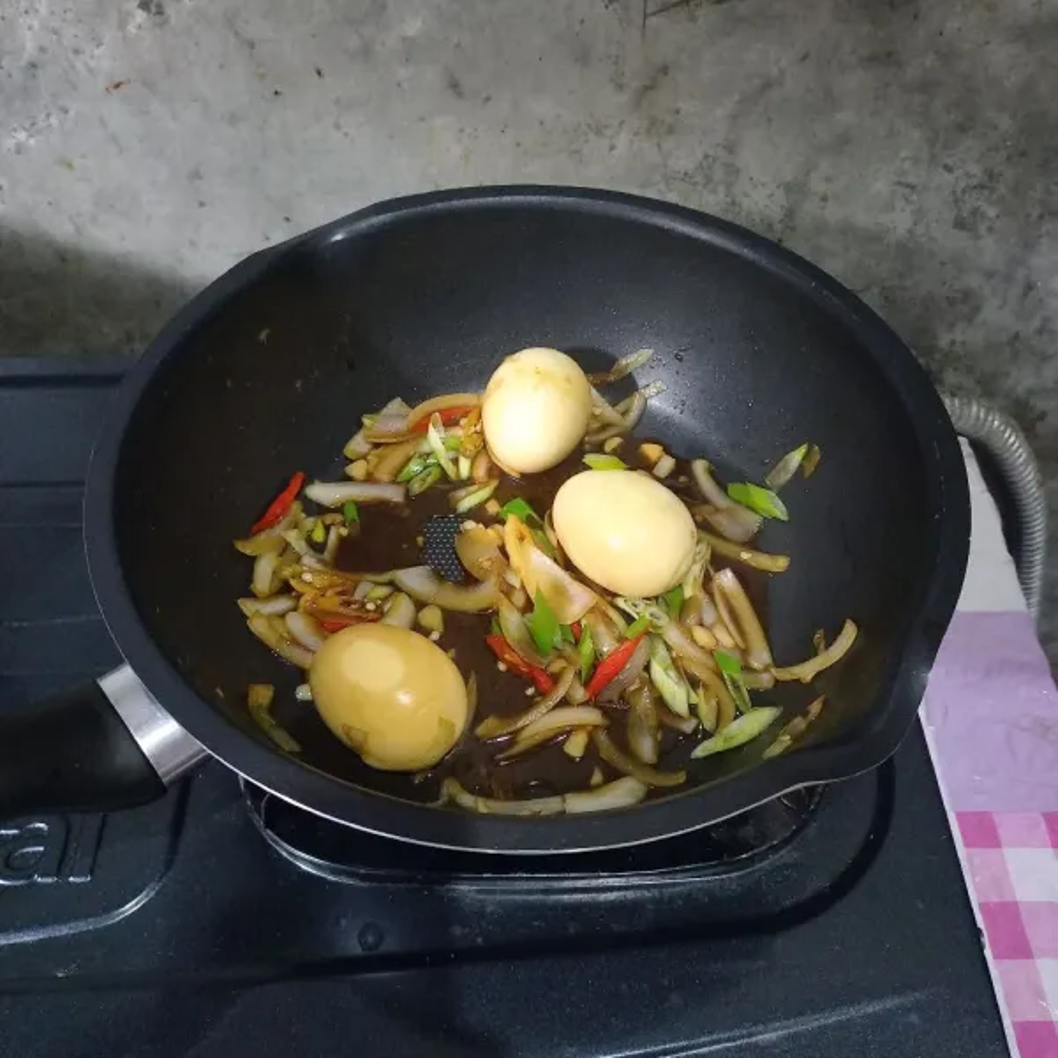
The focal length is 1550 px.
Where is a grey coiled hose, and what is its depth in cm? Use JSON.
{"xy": [1014, 482], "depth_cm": 64.3}
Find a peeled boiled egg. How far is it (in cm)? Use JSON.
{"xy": [388, 695], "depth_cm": 47.5}
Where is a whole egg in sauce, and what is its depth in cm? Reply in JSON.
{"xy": [625, 531], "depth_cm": 52.1}
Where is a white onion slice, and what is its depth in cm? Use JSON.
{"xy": [353, 492], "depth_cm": 56.8}
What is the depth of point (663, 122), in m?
0.57
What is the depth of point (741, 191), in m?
0.59
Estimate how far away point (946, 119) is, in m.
0.57
